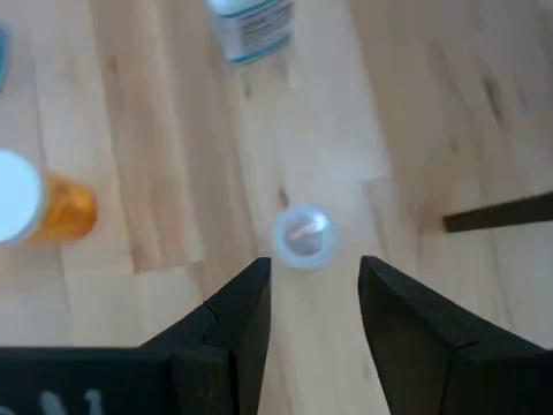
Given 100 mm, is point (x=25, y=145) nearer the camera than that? no
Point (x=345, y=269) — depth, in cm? 23.7 cm
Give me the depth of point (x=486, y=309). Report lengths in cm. 23.5 cm
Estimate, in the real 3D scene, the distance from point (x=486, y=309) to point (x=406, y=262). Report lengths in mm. 59 mm
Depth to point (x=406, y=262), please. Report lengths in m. 0.238 m
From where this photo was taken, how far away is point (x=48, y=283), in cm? 23.4 cm
